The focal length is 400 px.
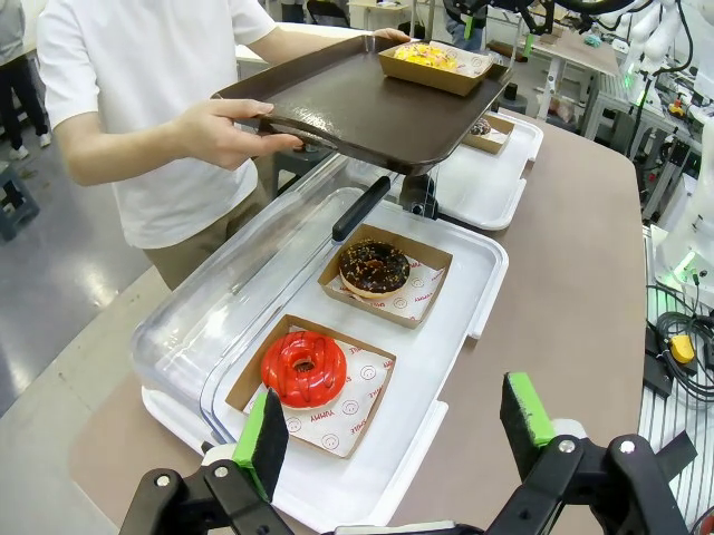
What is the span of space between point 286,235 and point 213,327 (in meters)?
0.172

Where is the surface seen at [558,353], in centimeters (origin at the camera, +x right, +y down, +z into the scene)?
(26.4, 10.5, 47.8)

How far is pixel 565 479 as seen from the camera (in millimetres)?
77

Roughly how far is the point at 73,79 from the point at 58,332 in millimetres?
1466

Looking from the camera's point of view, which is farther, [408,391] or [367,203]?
[408,391]

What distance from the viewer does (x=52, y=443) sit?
1095 mm

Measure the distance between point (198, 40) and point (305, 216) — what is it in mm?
331

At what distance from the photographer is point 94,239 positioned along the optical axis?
5.870ft

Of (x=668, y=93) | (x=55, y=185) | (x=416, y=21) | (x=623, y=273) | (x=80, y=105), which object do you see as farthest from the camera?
(x=416, y=21)

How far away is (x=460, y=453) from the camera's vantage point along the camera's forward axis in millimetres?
393

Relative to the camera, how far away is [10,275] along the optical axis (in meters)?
1.599

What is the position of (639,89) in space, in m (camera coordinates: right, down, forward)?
(1.605, -1.041, 1.722)

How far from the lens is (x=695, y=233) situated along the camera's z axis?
689 mm

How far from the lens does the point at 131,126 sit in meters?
0.497

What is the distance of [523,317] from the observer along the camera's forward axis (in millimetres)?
517

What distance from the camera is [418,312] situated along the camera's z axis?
51.0cm

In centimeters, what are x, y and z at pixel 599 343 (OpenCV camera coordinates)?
(33.7, 9.7, 48.7)

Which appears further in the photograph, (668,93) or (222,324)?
(668,93)

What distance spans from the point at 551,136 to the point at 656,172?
1838mm

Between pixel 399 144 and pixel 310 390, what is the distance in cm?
26.9

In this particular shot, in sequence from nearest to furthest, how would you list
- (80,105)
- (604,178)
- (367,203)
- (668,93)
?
(367,203) < (80,105) < (604,178) < (668,93)

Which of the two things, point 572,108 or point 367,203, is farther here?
point 572,108

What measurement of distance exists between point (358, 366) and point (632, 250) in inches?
21.68
